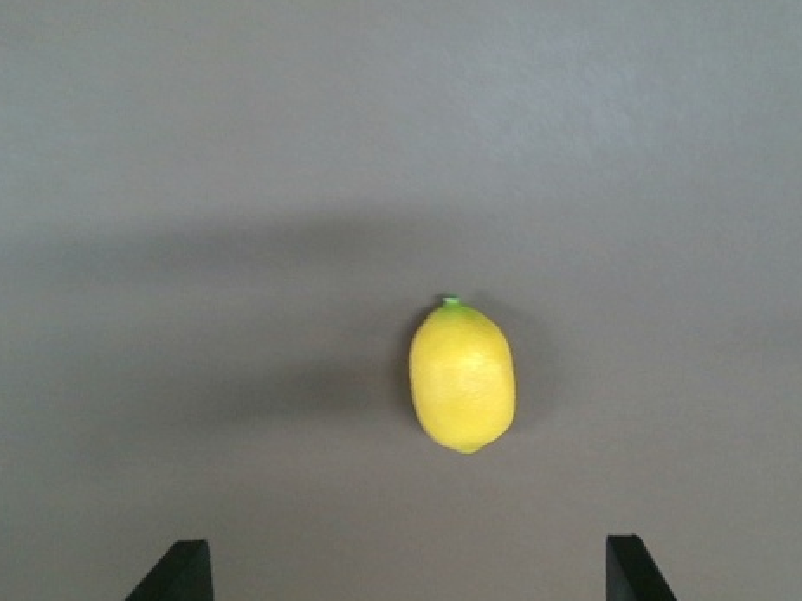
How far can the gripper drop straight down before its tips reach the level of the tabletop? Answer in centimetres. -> The fingertips are 25.9 centimetres off the tabletop.
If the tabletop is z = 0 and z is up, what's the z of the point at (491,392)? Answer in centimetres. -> The point at (491,392) is 4.6 centimetres above the tabletop.
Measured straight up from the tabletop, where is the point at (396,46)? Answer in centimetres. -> Relative to the tabletop, the height of the point at (396,46) is 0.0 centimetres.
